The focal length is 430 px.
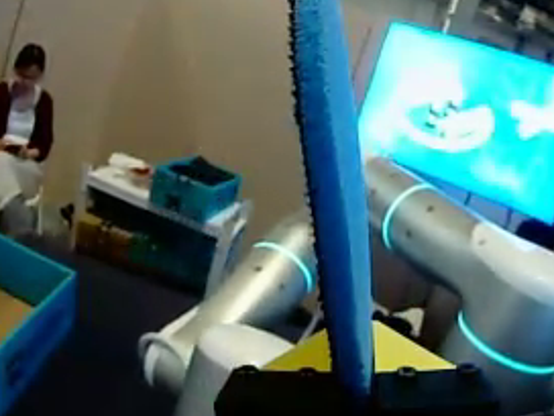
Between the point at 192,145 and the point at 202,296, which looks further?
the point at 192,145

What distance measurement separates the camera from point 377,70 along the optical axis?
1965 mm

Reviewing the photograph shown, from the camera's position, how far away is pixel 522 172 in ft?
5.26

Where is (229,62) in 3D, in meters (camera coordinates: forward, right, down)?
(2.412, -0.299, -0.836)

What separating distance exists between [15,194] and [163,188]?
0.76 metres

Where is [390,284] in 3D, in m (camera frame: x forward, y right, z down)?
(2.218, 0.589, 0.415)

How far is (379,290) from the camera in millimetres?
2238

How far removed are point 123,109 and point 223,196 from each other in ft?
3.94

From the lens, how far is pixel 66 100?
2.44 m

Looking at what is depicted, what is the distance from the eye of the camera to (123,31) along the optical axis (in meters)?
2.53

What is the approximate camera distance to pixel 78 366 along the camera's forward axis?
768 mm

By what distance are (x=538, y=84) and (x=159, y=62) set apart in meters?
2.15

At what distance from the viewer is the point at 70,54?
91.23 inches

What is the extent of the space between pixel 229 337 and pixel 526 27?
7619 millimetres

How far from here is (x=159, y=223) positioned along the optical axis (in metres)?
1.99

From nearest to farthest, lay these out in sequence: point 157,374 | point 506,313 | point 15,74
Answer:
point 506,313 < point 157,374 < point 15,74

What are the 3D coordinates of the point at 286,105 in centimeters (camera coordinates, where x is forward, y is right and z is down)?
(236.8, 4.4, -57.2)

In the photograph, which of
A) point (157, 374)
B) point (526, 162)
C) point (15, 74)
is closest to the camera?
point (157, 374)

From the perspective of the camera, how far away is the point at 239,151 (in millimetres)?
2498

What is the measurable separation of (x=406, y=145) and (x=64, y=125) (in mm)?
2072

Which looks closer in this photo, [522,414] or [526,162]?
[522,414]

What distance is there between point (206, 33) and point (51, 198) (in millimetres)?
1483

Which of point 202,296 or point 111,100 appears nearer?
point 202,296
